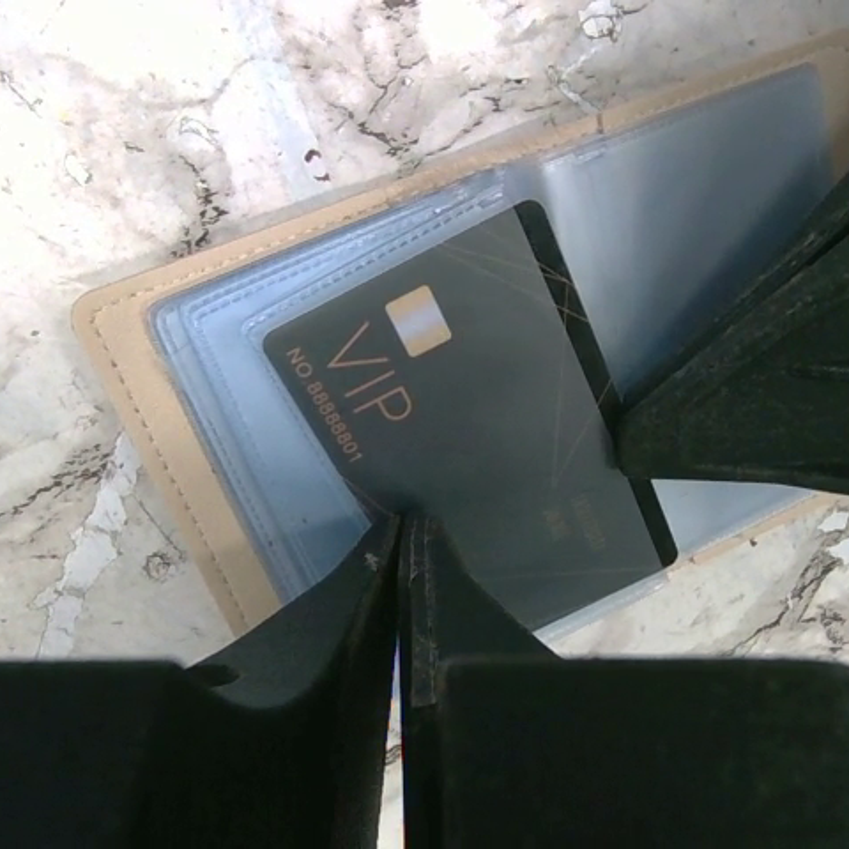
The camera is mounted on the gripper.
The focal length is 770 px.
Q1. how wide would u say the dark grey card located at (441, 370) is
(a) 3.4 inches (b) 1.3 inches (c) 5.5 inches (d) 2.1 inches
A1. d

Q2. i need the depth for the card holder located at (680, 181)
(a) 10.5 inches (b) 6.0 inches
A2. b

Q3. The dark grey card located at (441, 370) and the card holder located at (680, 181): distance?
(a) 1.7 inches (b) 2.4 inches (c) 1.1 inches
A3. b

